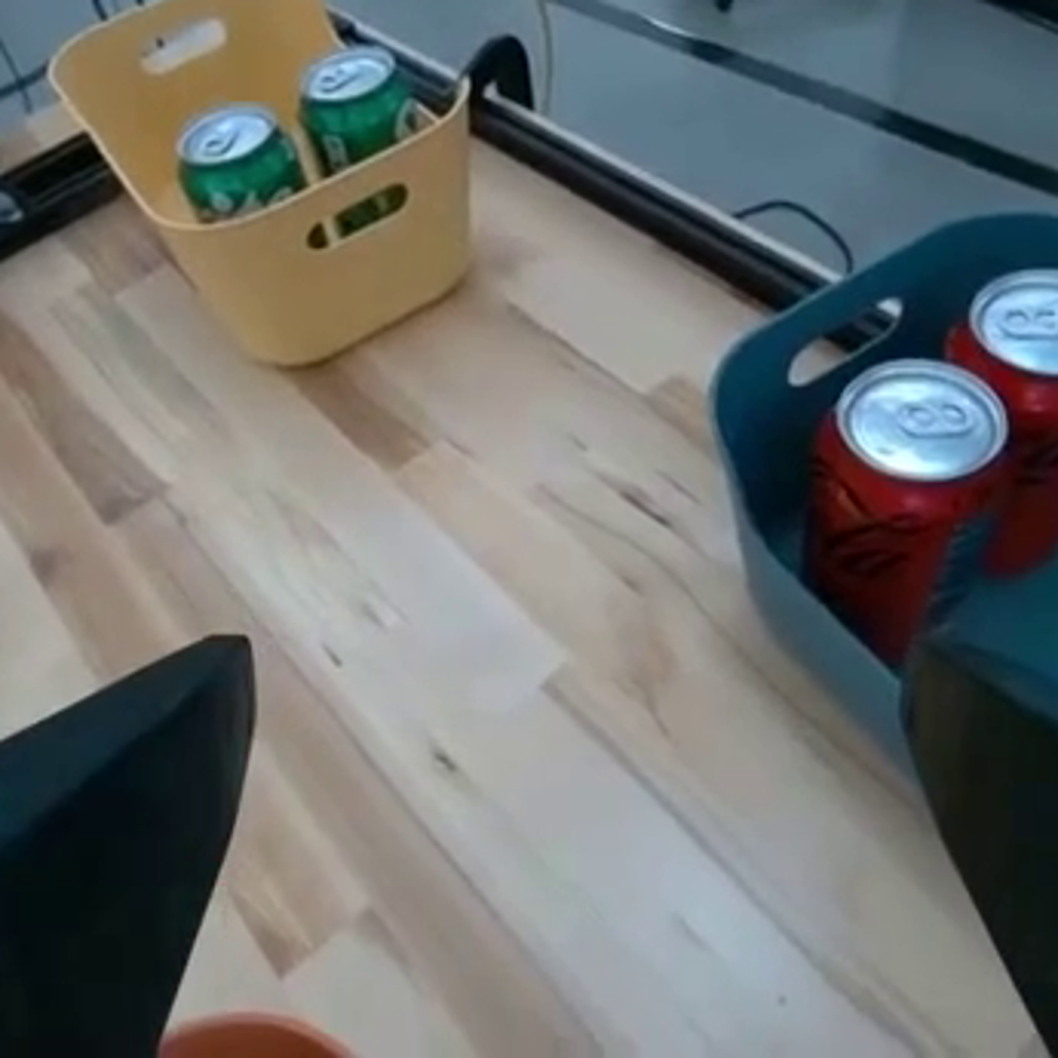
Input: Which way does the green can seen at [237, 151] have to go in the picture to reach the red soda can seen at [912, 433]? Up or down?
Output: down
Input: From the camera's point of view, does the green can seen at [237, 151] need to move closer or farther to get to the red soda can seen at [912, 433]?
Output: closer
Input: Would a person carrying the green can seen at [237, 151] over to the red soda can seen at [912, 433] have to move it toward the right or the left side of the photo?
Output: right
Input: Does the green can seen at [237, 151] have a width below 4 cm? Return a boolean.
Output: false
